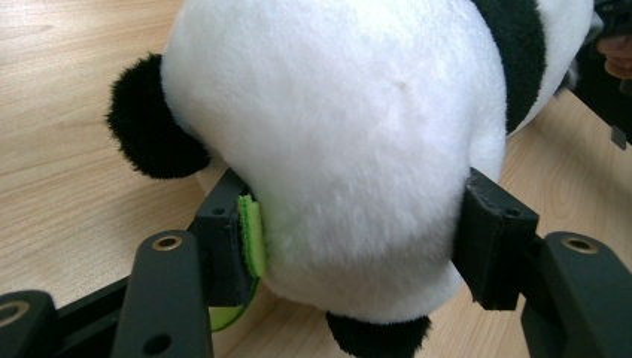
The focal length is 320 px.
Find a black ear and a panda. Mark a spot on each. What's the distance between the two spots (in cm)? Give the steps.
Black ear: at (166, 152), depth ≈ 10.9 cm
Panda: at (352, 97), depth ≈ 8.0 cm
Gap across the image ≈ 6.1 cm
Depth gap = 10.9 - 8.0 = 2.9 cm
Distance = √(gap across the image² + depth gap²) = √(6.1² + 2.9²) = 6.8 cm
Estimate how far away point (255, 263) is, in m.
0.078
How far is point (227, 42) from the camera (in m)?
0.085
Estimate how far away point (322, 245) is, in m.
0.076
